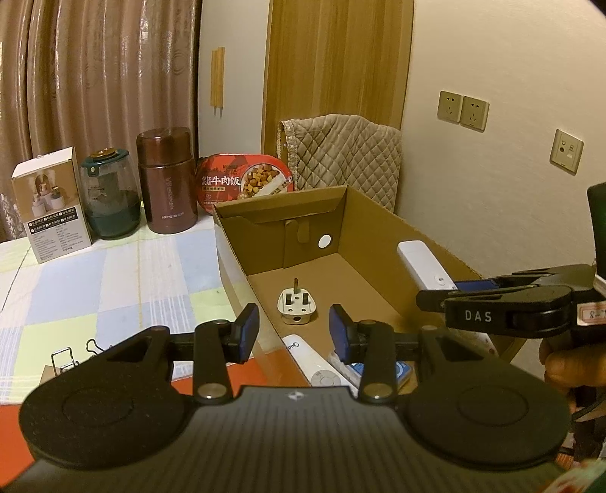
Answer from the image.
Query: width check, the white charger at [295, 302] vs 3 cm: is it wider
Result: Yep.
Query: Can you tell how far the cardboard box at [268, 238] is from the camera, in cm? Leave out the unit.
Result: 40.6
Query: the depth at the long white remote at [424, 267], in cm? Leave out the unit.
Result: 24.0
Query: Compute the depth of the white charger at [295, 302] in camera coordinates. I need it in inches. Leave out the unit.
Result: 14.0
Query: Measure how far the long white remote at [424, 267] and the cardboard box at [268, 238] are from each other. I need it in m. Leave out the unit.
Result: 0.230
